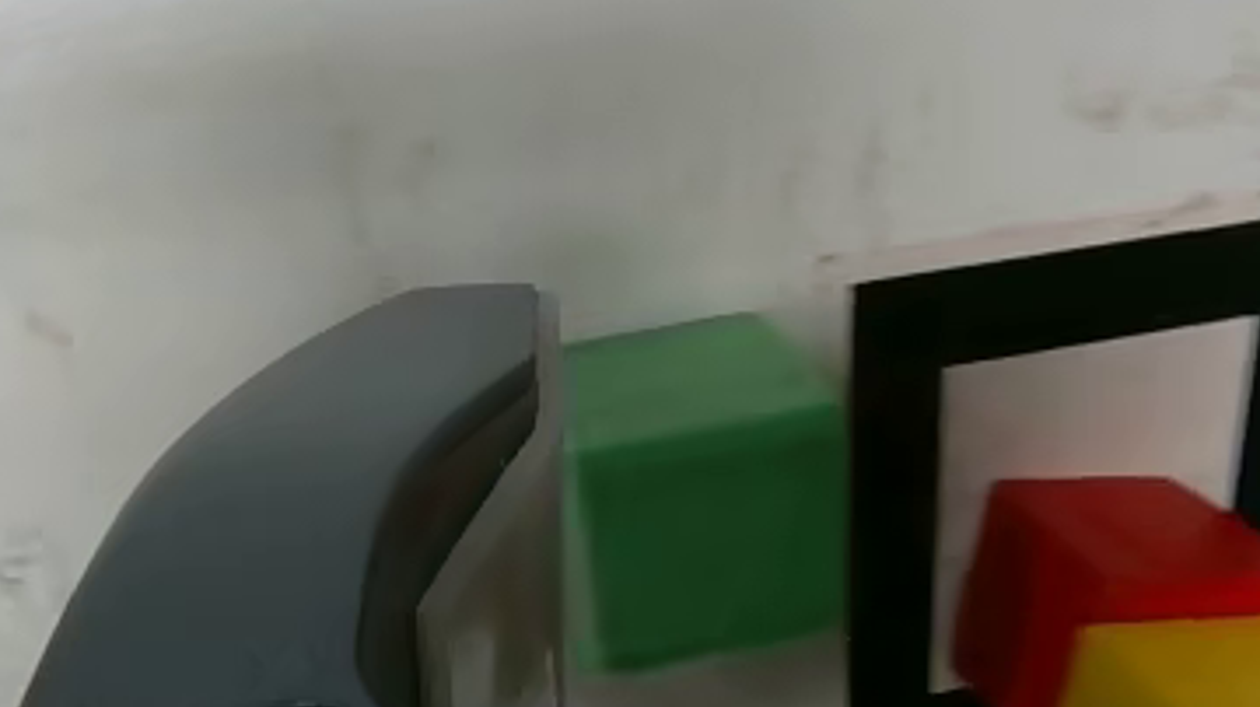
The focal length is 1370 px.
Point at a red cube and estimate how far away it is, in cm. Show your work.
Location: (1121, 582)
Edge pixels: (954, 654), (1221, 508)
Size in pixels = sqrt((1221 - 954)**2 + (654 - 508)**2) = 304 px
True size ~ 5.4 cm
Depth = focal length * true size / size in pixels = 1370 * 5.4 / 304 = 24.3 cm
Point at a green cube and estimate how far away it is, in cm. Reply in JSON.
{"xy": [698, 488], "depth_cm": 19.6}
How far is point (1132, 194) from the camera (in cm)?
23.4
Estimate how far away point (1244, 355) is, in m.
0.25
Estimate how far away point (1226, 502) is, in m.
0.27
